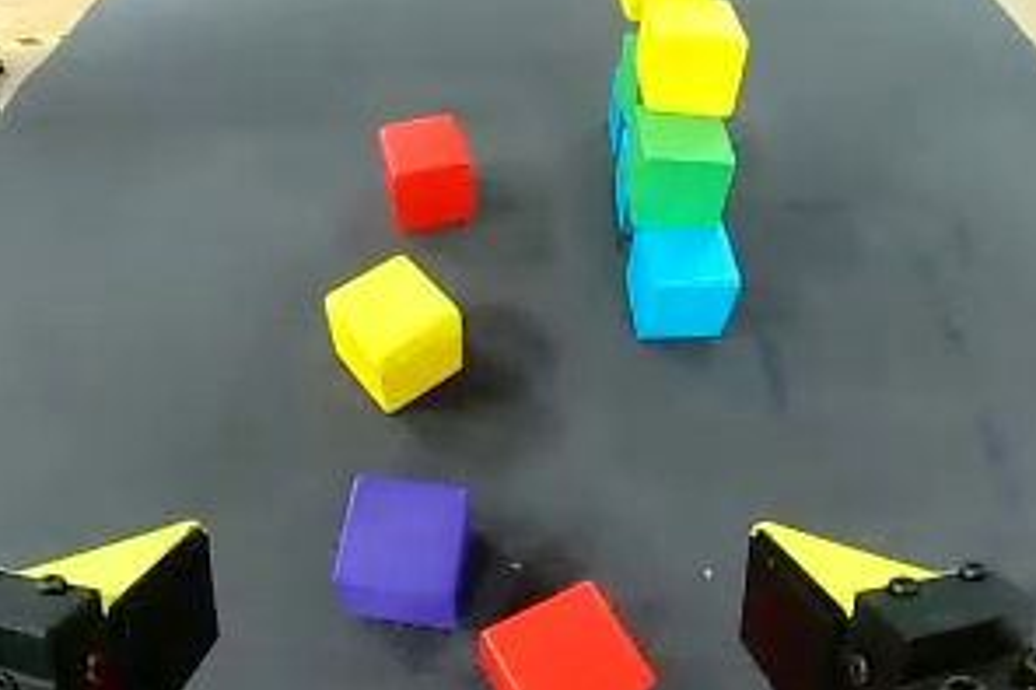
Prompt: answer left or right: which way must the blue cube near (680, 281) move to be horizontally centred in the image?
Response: Left

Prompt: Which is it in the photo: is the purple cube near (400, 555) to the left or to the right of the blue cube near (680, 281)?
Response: Left

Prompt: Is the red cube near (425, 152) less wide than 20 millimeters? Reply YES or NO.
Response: NO

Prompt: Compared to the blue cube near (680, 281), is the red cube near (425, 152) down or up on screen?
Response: Up

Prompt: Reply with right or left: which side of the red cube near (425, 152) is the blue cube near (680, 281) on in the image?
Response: Right

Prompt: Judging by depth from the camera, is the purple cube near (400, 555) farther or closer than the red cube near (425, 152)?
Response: Closer

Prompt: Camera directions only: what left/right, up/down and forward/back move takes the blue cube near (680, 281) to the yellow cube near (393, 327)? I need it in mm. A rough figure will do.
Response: 88 millimeters to the left / 13 millimeters down / 16 millimeters back

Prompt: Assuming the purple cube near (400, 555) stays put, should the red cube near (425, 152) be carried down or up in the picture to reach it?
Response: Down

